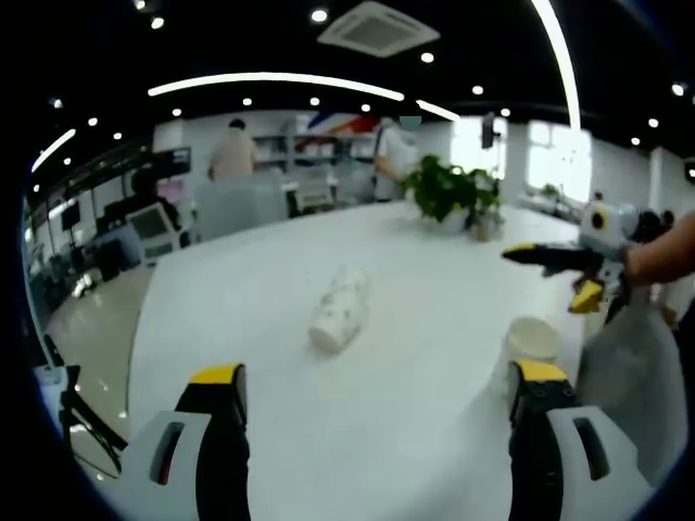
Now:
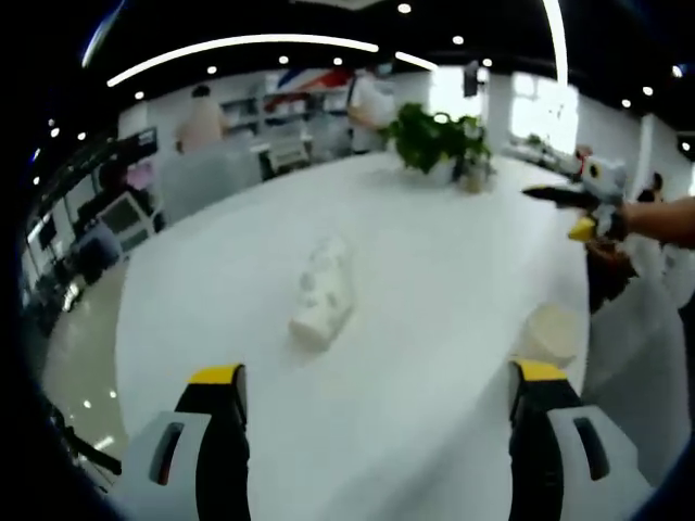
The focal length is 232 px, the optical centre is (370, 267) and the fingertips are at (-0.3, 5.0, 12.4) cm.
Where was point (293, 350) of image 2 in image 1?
[309, 351]
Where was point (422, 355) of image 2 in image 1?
[423, 367]
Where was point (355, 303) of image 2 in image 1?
[367, 322]
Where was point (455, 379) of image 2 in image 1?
[454, 389]
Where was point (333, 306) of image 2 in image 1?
[349, 319]
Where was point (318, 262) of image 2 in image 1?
[338, 285]
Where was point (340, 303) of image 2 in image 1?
[355, 318]
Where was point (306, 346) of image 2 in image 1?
[321, 349]
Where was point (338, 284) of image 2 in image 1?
[354, 304]
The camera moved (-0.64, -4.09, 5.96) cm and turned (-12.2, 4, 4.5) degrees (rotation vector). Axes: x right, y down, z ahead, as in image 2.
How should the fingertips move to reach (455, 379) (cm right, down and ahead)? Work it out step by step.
Same point in image 1: (454, 389)
Lens distortion: large, but it has little effect on this depth
With the camera's turn undone = (454, 389) rotated by (12.2, -4, -4.5) degrees = (437, 324)
Parallax in y = 324 - 379 = -55 px
Pixels from centre = 324 - 267 = 57 px
Depth = (focal length · move down - pixels from centre · move ahead) / parallax = (232 · (-4.09) - 57 · 5.96) / (-55) = (-948.88 - 339.72) / (-55) = -1288.6 / (-55) = 23.4 cm
Right of the camera ≈ 9.9 cm
Down from the camera ≈ 13.0 cm
From the fingertips = (right, down, depth) - fingertips = (9.9, 13.0, 23.4) - (-0.3, 5.0, 12.4) = (10.2, 8.0, 11.0) cm
Would closing now pinch that exact spot? no
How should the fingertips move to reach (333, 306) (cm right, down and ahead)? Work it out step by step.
Same point in image 1: (349, 319)
Lens distortion: small
With the camera's turn undone = (349, 319) rotated by (12.2, -4, -4.5) degrees = (335, 271)
Parallax in y = 271 - 306 = -35 px
Pixels from centre = 271 - 267 = 4 px
Depth = (focal length · move down - pixels from centre · move ahead) / parallax = (232 · (-4.09) - 4 · 5.96) / (-35) = (-948.88 - 23.84) / (-35) = -972.72 / (-35) = 27.8 cm
Right of the camera = (x - centre x) · depth / focal length = (333 - 370) · 27.8 / 232 = -4.4 cm
Down from the camera = (y - centre y) · depth / focal length = (306 - 267) · 27.8 / 232 = 4.7 cm
From the fingertips = (right, down, depth) - fingertips = (-4.4, 4.7, 27.8) - (-0.3, 5.0, 12.4) = (-4.1, -0.3, 15.4) cm
Would closing now pinch that exact spot? no
